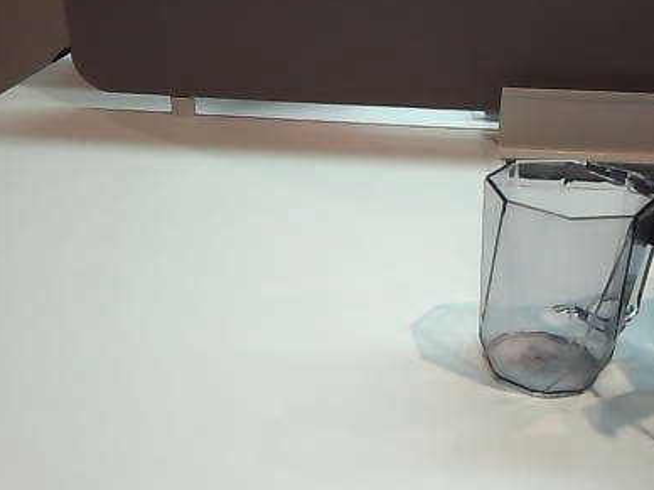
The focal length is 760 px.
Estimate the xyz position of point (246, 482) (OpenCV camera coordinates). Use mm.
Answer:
(-34, 102, 328)

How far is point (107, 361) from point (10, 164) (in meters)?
0.330

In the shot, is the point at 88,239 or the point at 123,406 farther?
the point at 88,239

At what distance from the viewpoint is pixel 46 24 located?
1.472 m

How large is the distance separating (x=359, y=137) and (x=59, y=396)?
44.5 centimetres

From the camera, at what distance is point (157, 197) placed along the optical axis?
612 millimetres

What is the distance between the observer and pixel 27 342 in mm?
428

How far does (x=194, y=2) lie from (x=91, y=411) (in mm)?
491

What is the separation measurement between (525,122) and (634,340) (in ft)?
1.140

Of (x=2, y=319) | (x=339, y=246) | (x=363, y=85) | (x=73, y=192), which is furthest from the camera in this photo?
(x=363, y=85)

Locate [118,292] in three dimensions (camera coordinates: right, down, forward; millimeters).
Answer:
(-126, 29, 477)

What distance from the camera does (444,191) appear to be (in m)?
0.633

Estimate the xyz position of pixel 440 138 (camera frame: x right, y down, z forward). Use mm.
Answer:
(112, -105, 754)

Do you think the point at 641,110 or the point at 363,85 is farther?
the point at 363,85

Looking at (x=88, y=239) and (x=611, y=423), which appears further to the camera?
(x=88, y=239)

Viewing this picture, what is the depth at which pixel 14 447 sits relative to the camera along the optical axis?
35.0 cm

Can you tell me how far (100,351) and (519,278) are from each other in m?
0.225

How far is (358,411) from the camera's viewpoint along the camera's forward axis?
37.0cm

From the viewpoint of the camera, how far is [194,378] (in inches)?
15.64

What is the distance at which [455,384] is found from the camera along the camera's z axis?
39.0cm

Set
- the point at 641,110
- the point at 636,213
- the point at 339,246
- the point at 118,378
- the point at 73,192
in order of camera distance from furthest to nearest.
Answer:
the point at 641,110, the point at 73,192, the point at 339,246, the point at 118,378, the point at 636,213

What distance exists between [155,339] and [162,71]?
0.430 m

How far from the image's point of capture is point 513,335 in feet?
1.246
